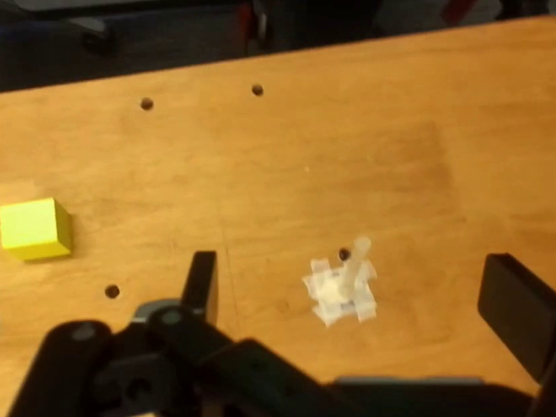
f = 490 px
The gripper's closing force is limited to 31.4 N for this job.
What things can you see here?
Yellow block, pale stick, whitish tape, wooden tabletop, black gripper parts
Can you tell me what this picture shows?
A black robot gripper hovers over a wooden table with a yellow block on the left and a pale stick standing on a taped-down patch near the middle.
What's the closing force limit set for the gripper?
The closing force limit is 31.4 N.
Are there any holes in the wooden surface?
Yes, there are several small dark holes in it.
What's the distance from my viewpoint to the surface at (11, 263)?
The camera sees the surface at (11, 263) at a depth of 323 mm.
